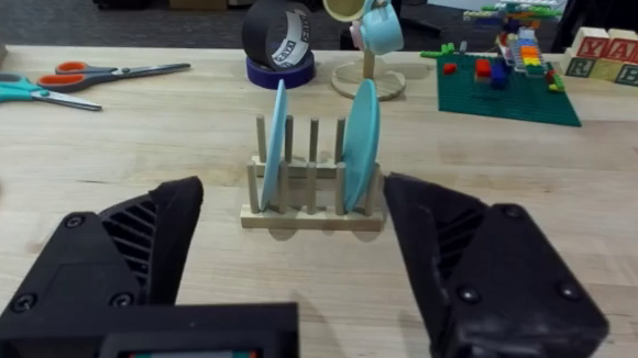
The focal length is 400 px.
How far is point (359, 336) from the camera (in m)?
0.286
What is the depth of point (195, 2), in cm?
309.9
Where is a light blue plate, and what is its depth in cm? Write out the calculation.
Position in the image: (275, 145)
Opposite edges: (266, 205), (284, 83)
Size in pixels = √((284 − 266)² + (205 − 83)²) = 123 px
True size ≈ 10.0 cm
Distance from the camera = focal length × true size ÷ size in pixels = 400 × 10.0 ÷ 123 = 32.5 cm
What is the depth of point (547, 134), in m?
0.461
